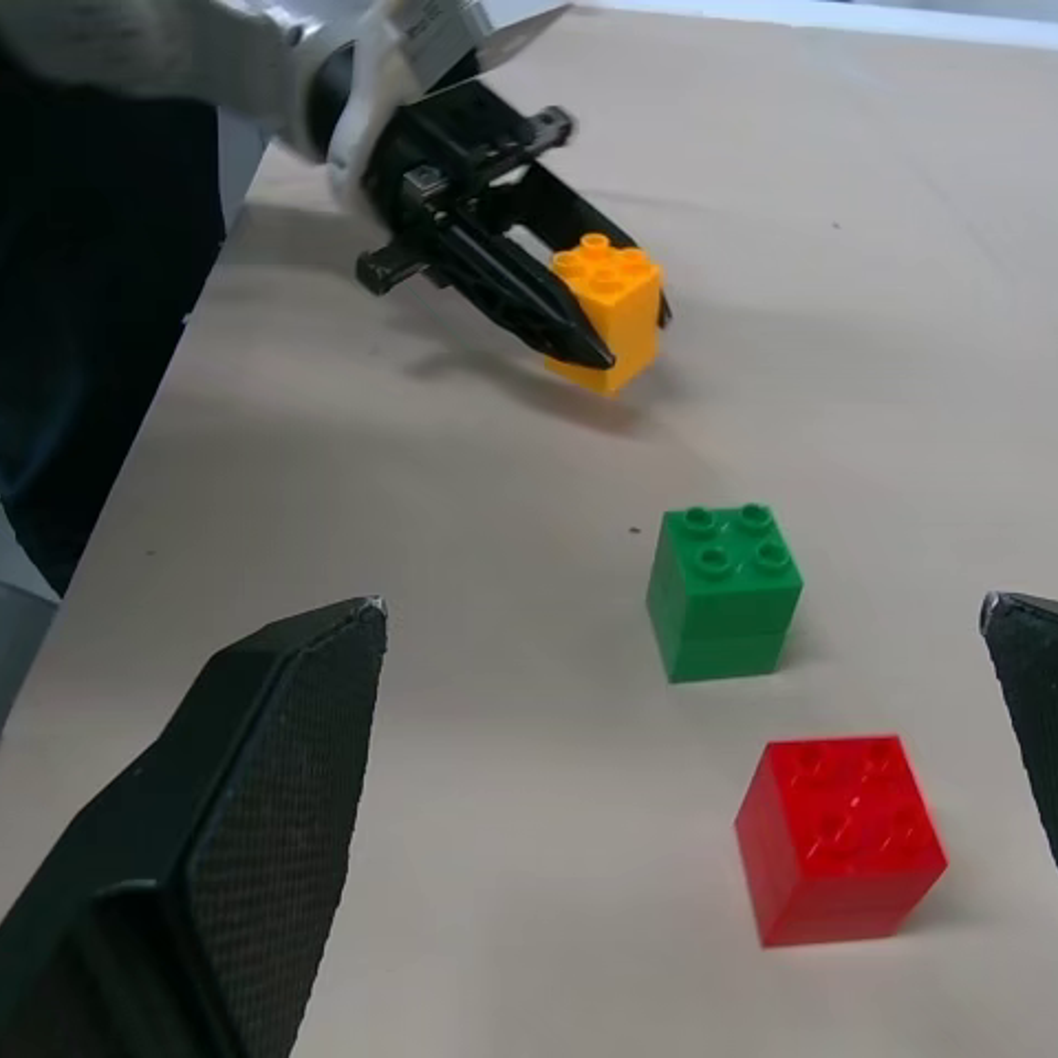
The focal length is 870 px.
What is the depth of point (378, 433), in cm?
29.0
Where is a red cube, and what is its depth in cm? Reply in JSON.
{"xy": [840, 838], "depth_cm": 17.4}
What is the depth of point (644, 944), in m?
0.182
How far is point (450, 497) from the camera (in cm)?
27.2
